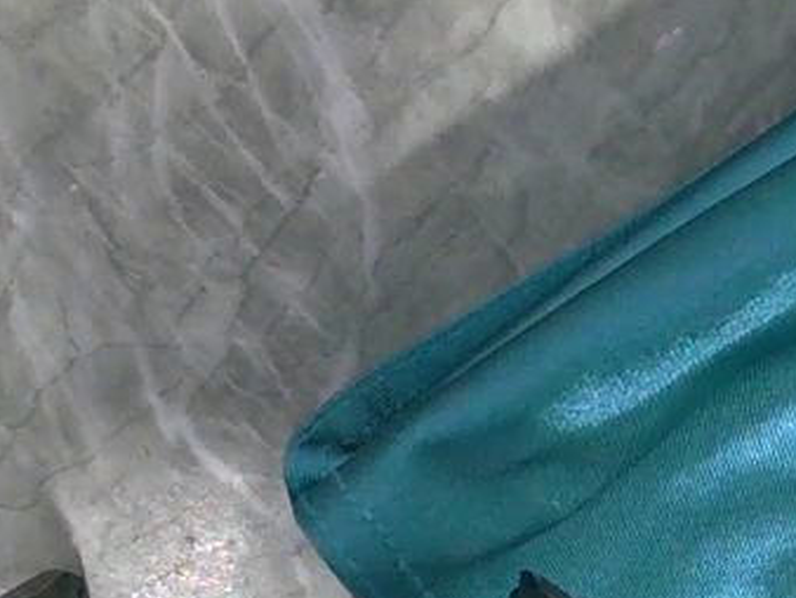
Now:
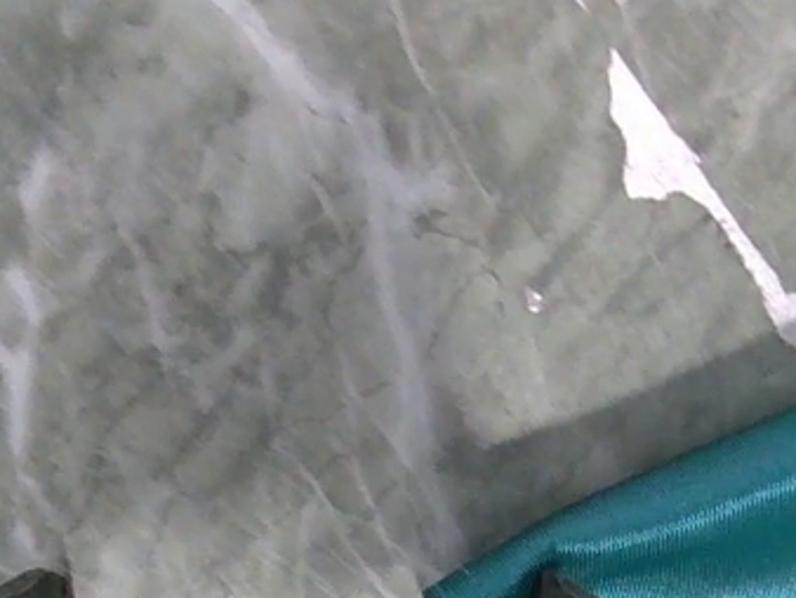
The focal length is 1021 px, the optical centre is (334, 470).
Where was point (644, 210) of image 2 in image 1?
out of view
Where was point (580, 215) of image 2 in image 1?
out of view
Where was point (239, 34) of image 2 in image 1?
out of view
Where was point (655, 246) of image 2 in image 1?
out of view
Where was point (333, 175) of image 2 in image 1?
out of view
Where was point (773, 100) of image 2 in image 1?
out of view
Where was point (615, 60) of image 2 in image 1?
out of view
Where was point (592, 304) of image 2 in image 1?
out of view
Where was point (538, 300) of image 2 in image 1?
out of view
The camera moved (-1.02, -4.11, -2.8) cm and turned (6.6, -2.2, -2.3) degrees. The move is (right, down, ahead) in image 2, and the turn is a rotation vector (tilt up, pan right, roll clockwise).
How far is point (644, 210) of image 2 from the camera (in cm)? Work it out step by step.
Match in image 1: out of view, so can't triangulate
Depth by eye ≈ 14.6 cm
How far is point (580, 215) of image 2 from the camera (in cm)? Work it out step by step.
Match in image 1: out of view, so can't triangulate
Depth by eye ≈ 14.5 cm
